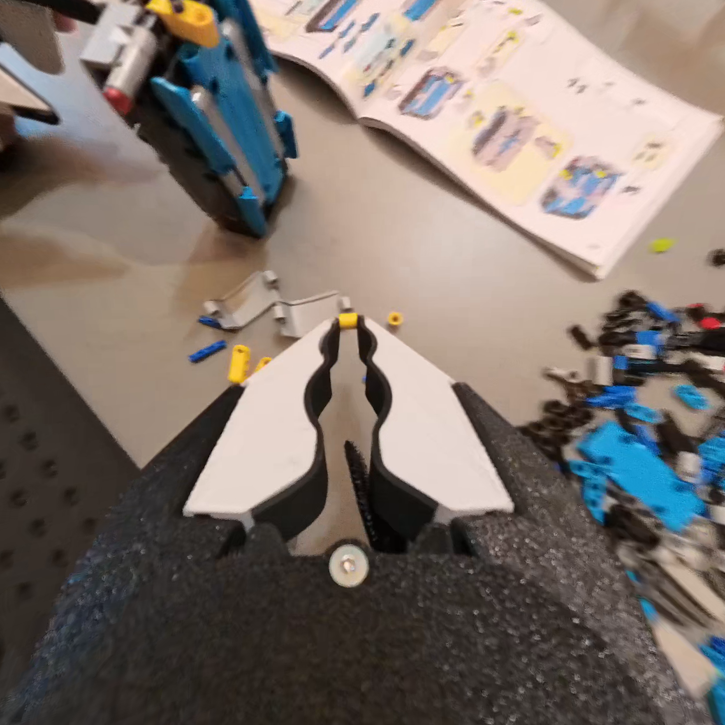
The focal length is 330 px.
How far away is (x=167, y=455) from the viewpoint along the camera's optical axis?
0.073m

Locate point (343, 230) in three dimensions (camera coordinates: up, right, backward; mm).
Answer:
(88, -12, -215)

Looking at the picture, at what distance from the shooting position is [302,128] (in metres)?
0.227

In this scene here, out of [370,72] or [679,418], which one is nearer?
[679,418]

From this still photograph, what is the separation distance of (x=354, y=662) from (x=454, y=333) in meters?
0.177

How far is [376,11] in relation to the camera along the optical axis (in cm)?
21.1

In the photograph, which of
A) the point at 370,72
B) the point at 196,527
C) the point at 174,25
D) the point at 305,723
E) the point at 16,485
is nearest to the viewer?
the point at 305,723

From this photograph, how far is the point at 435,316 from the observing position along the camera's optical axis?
0.668 ft

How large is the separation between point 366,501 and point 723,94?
33.5 centimetres

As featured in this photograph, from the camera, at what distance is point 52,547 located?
0.585 feet

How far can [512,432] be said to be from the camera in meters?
0.081

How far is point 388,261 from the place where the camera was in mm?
210

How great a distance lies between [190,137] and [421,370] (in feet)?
0.451

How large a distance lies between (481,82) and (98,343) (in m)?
0.300

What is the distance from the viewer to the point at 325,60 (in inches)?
8.19

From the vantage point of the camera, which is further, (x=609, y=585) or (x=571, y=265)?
(x=571, y=265)

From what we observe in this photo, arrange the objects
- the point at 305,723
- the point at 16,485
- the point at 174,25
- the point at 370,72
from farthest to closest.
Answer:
1. the point at 370,72
2. the point at 16,485
3. the point at 174,25
4. the point at 305,723

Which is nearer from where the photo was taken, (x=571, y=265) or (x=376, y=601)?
(x=376, y=601)

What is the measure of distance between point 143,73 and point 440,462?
15.9cm

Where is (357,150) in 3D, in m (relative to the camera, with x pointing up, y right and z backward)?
(0.145, -0.003, -0.222)

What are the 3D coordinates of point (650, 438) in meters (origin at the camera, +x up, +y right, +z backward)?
(-0.040, 0.156, -0.185)

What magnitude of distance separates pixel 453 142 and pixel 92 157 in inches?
10.12

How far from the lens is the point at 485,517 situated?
6.4cm
